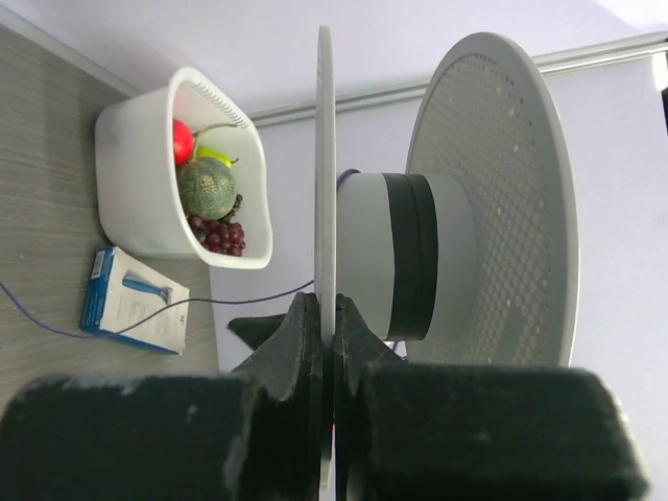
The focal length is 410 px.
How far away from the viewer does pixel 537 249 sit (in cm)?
12.6

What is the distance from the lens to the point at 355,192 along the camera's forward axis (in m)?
0.189

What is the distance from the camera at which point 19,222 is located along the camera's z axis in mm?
454

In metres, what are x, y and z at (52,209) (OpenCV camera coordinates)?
(-0.348, -0.053, 0.499)

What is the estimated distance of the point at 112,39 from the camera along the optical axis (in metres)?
0.577

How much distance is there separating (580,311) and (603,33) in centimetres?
51.6

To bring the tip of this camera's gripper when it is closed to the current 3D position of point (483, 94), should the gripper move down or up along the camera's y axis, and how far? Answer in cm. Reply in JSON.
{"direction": "up", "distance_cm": 8.1}

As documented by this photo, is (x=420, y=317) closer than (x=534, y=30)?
Yes

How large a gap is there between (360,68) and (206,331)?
0.591 metres

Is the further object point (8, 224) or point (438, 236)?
point (8, 224)

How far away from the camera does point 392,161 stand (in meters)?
0.859

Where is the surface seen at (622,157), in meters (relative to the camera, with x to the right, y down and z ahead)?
(0.556, -0.185, 0.783)

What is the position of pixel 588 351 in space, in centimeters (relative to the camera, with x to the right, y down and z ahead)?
(49.0, 19.1, 78.5)

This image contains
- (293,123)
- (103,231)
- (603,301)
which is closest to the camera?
(103,231)

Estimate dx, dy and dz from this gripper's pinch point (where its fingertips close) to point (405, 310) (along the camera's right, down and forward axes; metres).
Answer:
(0.035, 0.007, 0.032)

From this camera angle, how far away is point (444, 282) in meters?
0.175

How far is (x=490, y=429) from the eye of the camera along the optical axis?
0.031 metres

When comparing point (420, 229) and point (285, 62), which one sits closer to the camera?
point (420, 229)

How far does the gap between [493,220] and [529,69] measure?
53 mm

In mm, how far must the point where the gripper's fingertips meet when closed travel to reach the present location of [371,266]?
35

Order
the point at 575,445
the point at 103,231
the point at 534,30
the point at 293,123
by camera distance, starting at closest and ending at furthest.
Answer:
the point at 575,445
the point at 103,231
the point at 534,30
the point at 293,123

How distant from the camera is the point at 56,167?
514 mm

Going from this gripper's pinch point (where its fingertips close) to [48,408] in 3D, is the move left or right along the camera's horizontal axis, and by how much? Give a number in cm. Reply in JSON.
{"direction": "left", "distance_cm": 1.9}

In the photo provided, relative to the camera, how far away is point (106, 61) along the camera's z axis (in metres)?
0.622

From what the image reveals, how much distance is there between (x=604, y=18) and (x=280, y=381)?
0.882m

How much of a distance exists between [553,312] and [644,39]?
927mm
